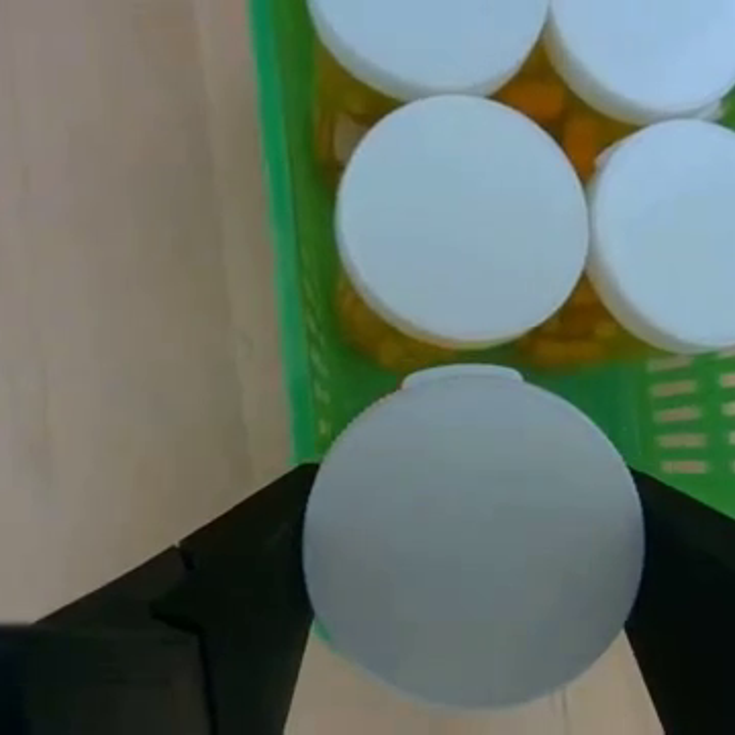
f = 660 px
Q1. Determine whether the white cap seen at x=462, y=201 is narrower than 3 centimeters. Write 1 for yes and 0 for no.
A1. 0

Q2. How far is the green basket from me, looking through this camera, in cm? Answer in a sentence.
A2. The estimated depth of the green basket from the camera is 16.1 centimeters.

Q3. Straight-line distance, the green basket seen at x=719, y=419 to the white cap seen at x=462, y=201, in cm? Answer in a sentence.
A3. The white cap seen at x=462, y=201 lies at a distance from the green basket seen at x=719, y=419 of about 9.0 centimeters.

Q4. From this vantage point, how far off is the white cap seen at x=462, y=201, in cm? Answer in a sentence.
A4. The photo places the white cap seen at x=462, y=201 at a depth of 11.8 centimeters.

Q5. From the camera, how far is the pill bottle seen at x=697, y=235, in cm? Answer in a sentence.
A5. In this image, the depth of the pill bottle seen at x=697, y=235 is roughly 12.5 centimeters.

